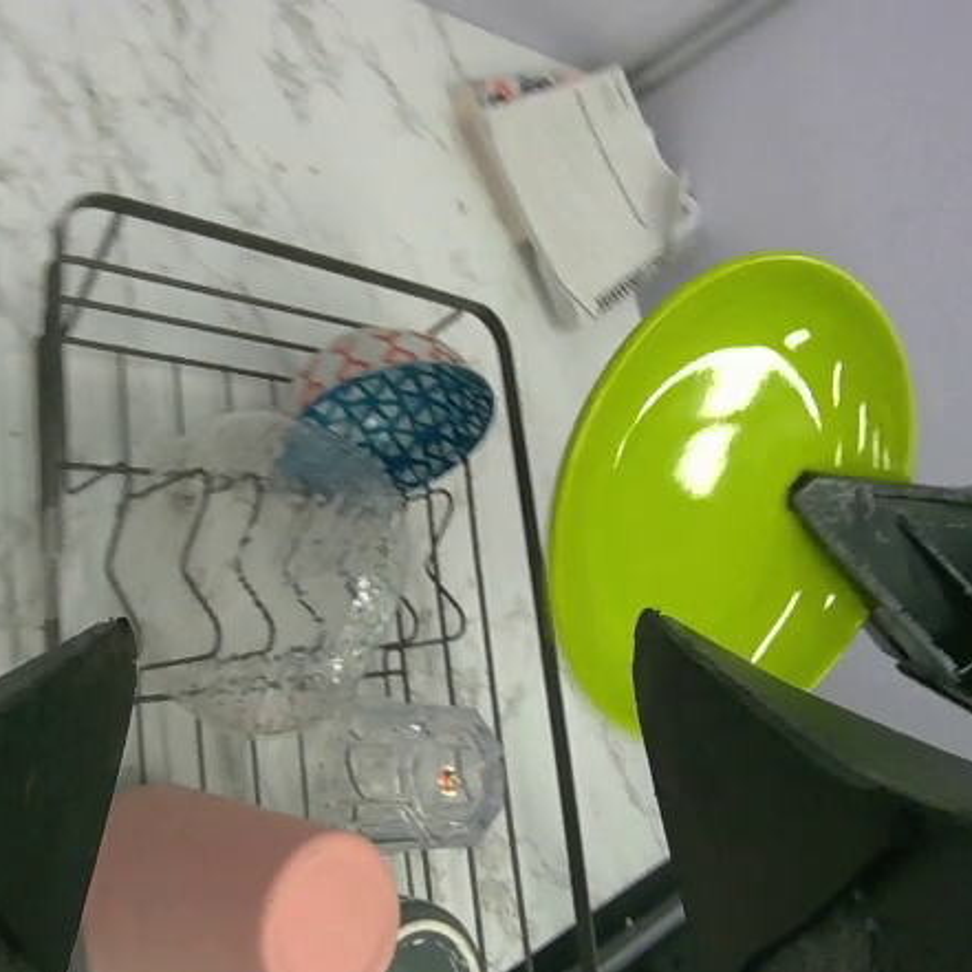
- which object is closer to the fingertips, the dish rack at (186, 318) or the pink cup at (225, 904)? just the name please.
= pink cup
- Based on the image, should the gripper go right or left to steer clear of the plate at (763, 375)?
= left
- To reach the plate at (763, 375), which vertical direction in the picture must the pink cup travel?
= up
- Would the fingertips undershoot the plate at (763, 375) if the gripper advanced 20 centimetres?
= No
